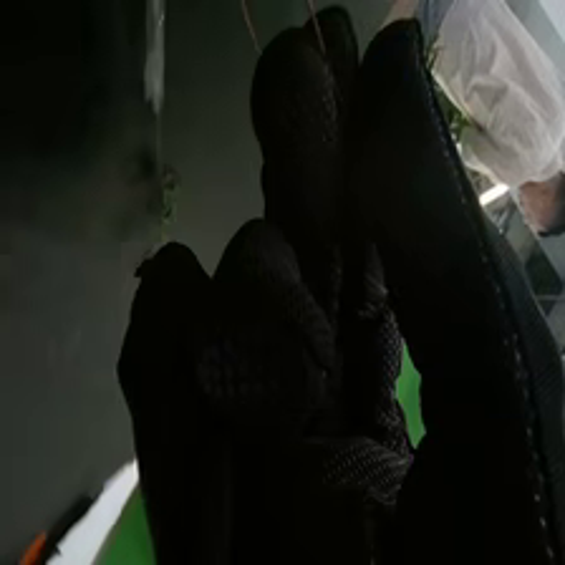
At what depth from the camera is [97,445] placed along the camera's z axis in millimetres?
207

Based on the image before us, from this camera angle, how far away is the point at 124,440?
0.821 ft

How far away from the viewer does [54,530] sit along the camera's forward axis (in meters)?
0.206

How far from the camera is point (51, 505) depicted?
0.187 meters

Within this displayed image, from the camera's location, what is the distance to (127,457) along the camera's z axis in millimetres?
282

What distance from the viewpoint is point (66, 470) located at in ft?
0.606

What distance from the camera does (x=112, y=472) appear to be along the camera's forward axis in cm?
26.4

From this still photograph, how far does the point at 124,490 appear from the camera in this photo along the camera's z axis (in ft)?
1.109
